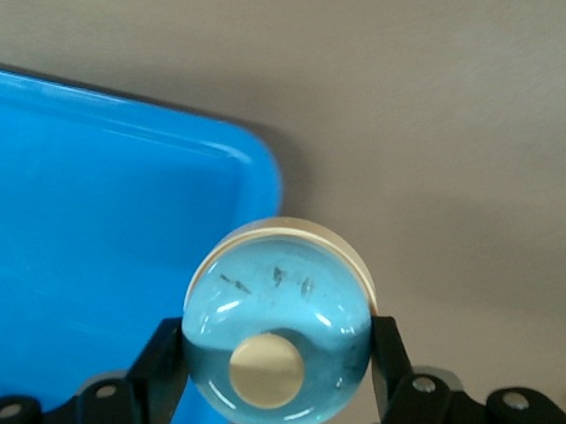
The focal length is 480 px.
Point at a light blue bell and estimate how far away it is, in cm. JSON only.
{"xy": [276, 322], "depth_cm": 12.9}
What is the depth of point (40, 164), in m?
0.295
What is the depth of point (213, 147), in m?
0.258
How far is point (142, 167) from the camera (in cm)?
29.1
